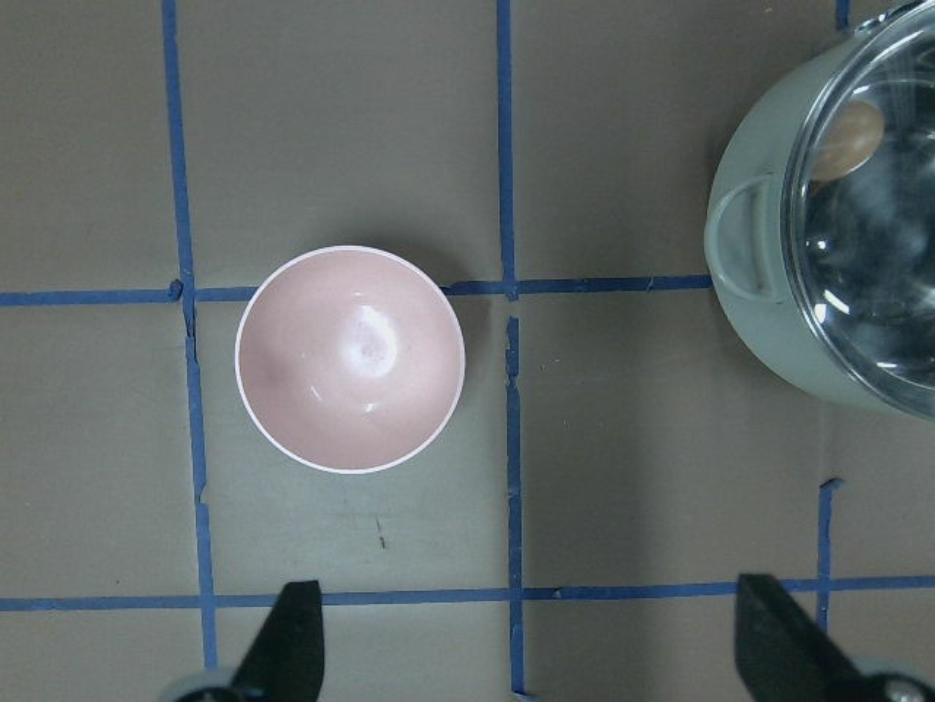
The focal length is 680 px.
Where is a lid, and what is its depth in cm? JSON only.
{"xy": [858, 208], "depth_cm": 46.0}
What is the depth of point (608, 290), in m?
0.503
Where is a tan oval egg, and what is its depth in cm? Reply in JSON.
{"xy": [852, 138], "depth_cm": 42.4}
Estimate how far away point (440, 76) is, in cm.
48.6
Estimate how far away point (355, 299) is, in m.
0.488
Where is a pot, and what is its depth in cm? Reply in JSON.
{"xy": [820, 233], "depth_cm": 46.2}
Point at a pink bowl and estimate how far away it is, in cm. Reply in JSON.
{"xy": [348, 354], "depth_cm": 49.8}
